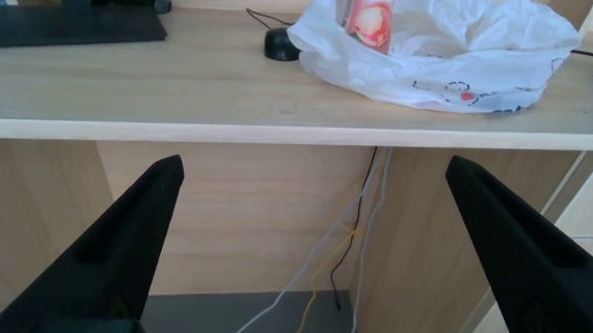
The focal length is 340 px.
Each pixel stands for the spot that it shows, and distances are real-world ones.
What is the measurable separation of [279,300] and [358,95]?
3.120 ft

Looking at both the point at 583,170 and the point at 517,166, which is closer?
the point at 583,170

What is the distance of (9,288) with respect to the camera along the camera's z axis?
1.848 ft

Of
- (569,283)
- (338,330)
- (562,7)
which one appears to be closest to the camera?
(569,283)

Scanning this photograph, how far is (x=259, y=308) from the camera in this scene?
1133 mm

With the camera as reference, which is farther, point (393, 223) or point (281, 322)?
point (281, 322)

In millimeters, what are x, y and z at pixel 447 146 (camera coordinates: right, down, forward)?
(141, -18, 320)

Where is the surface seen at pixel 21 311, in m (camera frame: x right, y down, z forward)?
(-0.054, 0.029, 0.066)

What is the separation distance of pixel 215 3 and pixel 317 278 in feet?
2.917

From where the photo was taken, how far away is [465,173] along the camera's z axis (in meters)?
0.121

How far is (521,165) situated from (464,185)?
0.408 metres

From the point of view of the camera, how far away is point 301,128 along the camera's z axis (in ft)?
0.972

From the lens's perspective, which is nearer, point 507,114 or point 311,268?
point 507,114

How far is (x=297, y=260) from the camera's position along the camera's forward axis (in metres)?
1.113

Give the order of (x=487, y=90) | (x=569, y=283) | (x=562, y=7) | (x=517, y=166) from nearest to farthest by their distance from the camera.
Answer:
(x=569, y=283)
(x=487, y=90)
(x=517, y=166)
(x=562, y=7)

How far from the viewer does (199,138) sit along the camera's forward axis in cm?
29.1

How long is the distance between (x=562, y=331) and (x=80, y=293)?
10.5cm

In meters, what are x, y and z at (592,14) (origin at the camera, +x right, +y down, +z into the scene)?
(0.562, -0.290, 0.663)

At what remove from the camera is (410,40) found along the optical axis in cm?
47.4

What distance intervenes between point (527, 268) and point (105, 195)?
3.005 ft

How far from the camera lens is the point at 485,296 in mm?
522

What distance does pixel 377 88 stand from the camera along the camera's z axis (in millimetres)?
351

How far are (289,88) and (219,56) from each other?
0.134m
